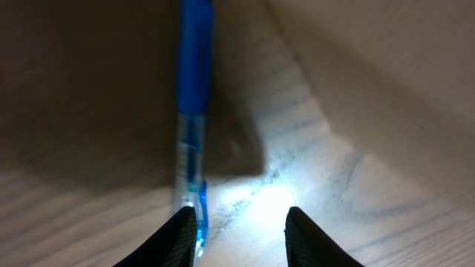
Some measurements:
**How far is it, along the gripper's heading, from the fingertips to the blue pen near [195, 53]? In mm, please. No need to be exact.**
24 mm

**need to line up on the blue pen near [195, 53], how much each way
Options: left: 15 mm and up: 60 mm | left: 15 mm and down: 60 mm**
left: 15 mm and up: 60 mm

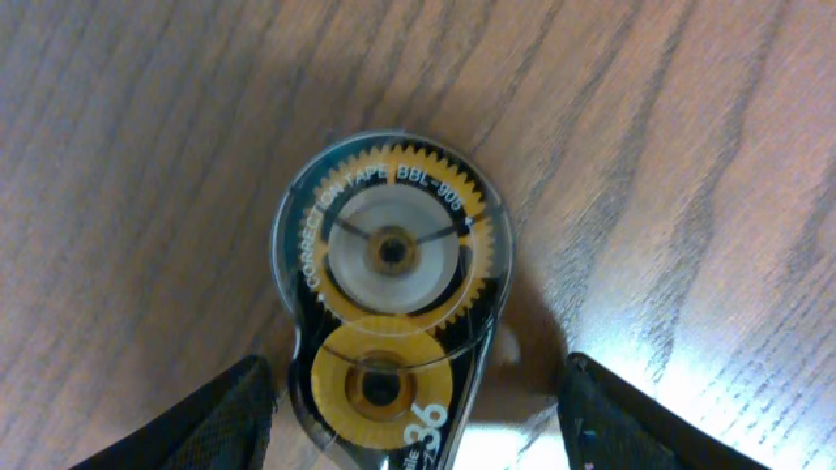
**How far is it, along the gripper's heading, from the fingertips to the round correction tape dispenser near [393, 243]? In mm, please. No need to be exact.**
6 mm

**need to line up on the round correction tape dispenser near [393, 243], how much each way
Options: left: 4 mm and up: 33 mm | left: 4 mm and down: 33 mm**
left: 4 mm and up: 33 mm

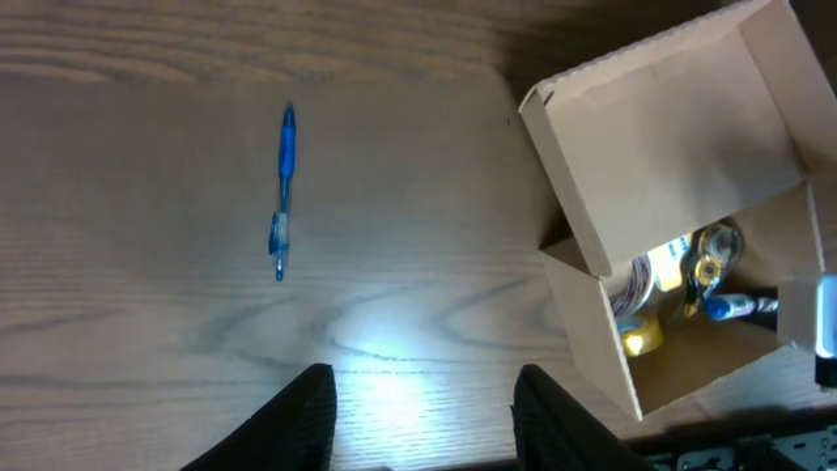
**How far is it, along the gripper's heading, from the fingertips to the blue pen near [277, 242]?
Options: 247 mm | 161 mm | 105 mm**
247 mm

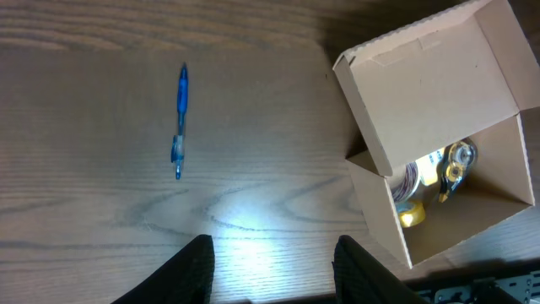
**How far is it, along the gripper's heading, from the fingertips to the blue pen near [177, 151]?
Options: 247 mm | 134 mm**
247 mm

